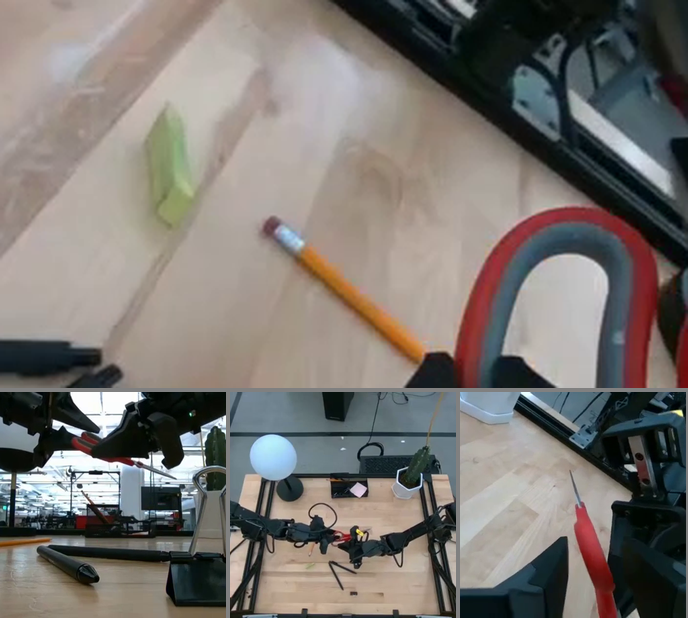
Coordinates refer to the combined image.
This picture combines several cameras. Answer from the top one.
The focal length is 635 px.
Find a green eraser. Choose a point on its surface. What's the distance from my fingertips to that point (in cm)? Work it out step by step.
Where the fingertips would meet: at (471, 382), depth ≈ 10.9 cm
Green eraser: at (168, 167), depth ≈ 25.2 cm
Forward = object depth - fingertip depth = 25.2 - 10.9 = 14.3 cm
Right of the fingertips ≈ -10.7 cm
Down from the fingertips ≈ -6.1 cm
Straight-line distance = √(forward² + right² + down²) = √(14.3² + (-10.7)² + (-6.1)²) = 18.9 cm
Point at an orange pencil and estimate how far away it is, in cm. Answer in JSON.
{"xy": [344, 291], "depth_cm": 29.2}
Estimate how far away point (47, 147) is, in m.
0.242
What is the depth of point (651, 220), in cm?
54.9
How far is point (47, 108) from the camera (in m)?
0.251
